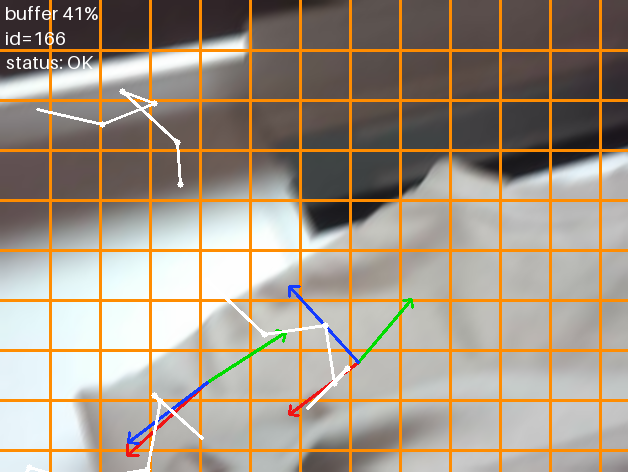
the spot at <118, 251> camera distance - 28.5 cm
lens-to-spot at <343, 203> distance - 30.7 cm
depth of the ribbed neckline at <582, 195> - 30.9 cm
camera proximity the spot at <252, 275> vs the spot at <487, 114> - the spot at <252, 275>
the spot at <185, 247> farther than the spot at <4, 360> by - 3.8 cm
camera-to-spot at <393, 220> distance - 28.4 cm
